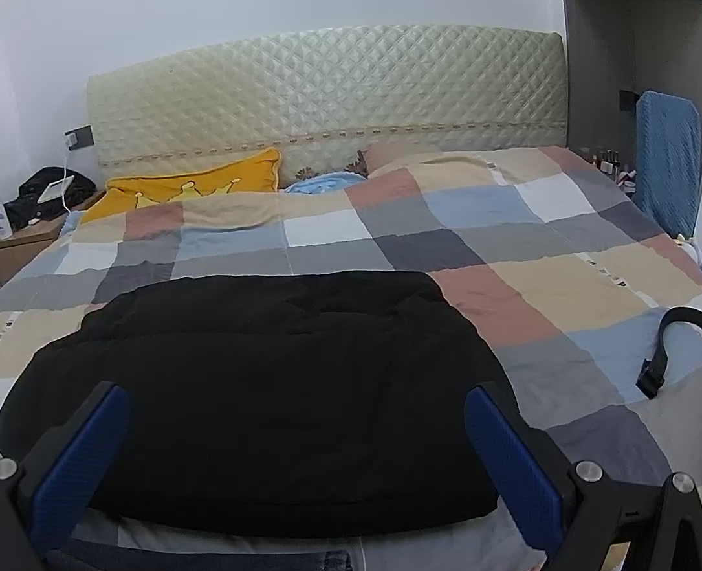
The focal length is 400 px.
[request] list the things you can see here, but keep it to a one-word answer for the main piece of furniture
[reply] Bed
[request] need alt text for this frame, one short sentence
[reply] A black garment lies on a patchwork-check cover, with gripper fingers at the lower edges.
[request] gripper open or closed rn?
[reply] Open, fingers wide apart
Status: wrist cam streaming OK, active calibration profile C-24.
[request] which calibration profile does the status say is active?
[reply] The active calibration profile is C-24.
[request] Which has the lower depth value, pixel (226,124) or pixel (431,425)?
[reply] Pixel (431,425)
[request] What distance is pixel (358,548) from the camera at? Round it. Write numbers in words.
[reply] Twelve inches
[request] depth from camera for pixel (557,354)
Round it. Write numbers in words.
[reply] Twenty inches
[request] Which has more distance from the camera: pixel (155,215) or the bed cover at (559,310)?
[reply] Pixel (155,215)
